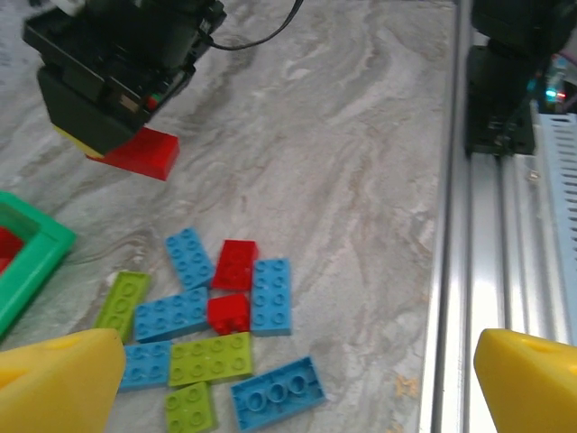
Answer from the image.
<question>How far sideways must you move the gripper to be aligned with the red brick?
[A] left 4.8 inches [B] right 4.8 inches</question>
<answer>A</answer>
<question>In the approach direction, what's the distance between the fingertips and the red brick?
[A] 14.6 inches [B] 7.4 inches [C] 29.0 inches</question>
<answer>B</answer>
<question>How big is the gap between the gripper tips and the loose legos?
[A] 8.0 inches [B] 35.8 inches [C] 13.2 inches [D] 21.7 inches</question>
<answer>A</answer>
